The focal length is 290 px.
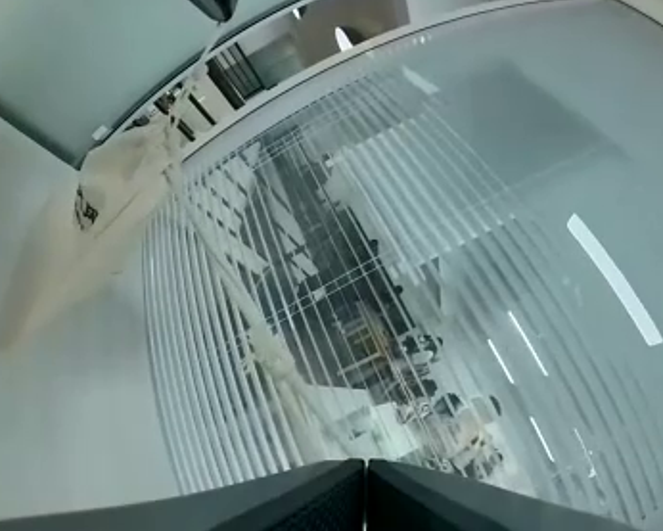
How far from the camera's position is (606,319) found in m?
0.27

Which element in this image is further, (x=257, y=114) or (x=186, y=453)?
(x=257, y=114)

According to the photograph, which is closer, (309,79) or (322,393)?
(322,393)

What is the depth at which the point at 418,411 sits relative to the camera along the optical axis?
1.054ft

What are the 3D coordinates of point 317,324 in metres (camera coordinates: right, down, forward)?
(-0.022, 0.088, 0.427)

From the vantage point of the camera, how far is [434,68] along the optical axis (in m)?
0.59

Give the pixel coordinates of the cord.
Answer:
(257, 332)

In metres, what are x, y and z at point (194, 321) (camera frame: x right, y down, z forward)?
(-0.251, 0.094, 0.504)

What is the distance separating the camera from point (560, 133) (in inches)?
16.34

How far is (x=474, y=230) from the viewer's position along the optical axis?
0.40 m

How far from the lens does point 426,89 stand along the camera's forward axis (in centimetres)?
56.7

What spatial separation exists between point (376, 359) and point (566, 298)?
0.27m

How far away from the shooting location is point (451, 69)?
1.868ft

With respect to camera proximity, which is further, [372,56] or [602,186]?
[372,56]

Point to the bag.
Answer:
(73, 253)

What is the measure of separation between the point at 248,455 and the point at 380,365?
0.24m

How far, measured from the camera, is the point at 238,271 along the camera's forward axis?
524 mm

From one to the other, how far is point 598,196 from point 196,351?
71.1cm

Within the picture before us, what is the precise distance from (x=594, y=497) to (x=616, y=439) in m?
0.08
